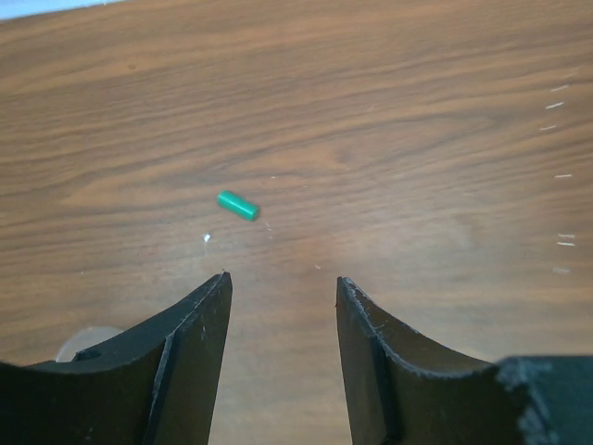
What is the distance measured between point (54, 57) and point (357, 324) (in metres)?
0.341

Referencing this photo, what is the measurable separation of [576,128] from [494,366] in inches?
12.36

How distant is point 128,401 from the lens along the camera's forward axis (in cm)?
5.8

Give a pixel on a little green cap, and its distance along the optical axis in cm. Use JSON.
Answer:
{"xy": [238, 205], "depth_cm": 27.3}

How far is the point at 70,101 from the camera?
293mm

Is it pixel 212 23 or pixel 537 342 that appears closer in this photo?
pixel 537 342

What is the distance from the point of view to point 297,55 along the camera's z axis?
11.27 inches

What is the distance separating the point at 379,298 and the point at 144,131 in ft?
0.742

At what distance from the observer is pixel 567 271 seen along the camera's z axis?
265mm

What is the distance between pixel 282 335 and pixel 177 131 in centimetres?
17.9

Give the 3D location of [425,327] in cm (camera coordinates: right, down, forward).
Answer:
(9.1, 7.6, 26.7)

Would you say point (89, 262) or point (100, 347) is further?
point (89, 262)

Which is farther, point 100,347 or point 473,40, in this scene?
point 473,40

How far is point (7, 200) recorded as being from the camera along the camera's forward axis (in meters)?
0.289

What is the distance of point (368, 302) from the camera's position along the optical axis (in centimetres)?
11.2

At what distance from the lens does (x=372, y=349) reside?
7.9 centimetres

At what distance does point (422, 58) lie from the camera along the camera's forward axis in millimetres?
281

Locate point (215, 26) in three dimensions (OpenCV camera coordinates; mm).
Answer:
(-71, -162, 291)
